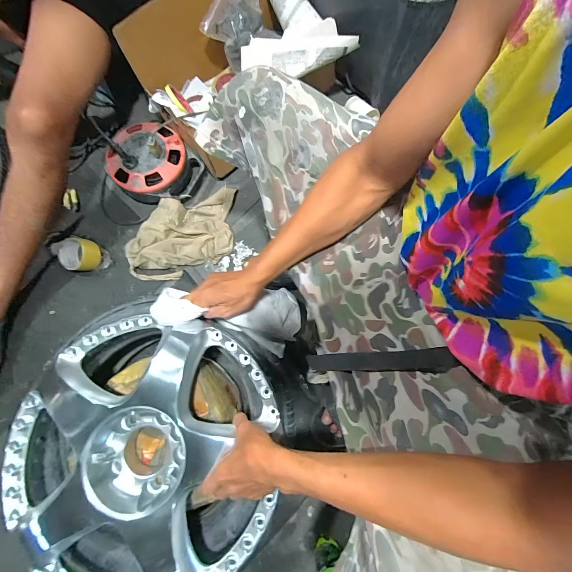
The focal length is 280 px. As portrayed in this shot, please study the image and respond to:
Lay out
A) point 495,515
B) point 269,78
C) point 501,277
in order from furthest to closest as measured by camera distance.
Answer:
1. point 269,78
2. point 495,515
3. point 501,277

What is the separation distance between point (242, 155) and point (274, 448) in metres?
0.436

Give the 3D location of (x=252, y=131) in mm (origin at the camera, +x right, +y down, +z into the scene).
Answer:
(-47, -214, 391)

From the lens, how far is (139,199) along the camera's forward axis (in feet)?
2.559

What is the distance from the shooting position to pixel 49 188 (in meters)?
0.608

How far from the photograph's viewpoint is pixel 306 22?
724 millimetres

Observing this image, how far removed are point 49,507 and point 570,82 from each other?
0.716 meters

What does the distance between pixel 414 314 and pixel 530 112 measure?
23.8 cm

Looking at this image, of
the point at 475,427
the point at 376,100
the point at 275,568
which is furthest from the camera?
the point at 376,100

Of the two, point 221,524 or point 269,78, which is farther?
point 221,524

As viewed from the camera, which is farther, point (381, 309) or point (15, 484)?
point (15, 484)

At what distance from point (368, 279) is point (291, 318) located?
30.4 centimetres

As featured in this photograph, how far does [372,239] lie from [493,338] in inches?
7.81

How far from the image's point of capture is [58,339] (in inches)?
28.84

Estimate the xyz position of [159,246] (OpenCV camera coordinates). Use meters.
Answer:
(-0.324, -0.101, 0.727)

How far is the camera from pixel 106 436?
0.452 metres

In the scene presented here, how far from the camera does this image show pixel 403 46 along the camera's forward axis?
63.6 centimetres

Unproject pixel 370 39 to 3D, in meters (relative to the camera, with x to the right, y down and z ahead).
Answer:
(0.206, -0.601, 0.690)

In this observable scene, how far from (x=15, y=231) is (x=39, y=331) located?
274 millimetres

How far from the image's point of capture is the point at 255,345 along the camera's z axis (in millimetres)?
566

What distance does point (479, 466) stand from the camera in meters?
0.256

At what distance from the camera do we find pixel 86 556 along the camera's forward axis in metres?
0.475
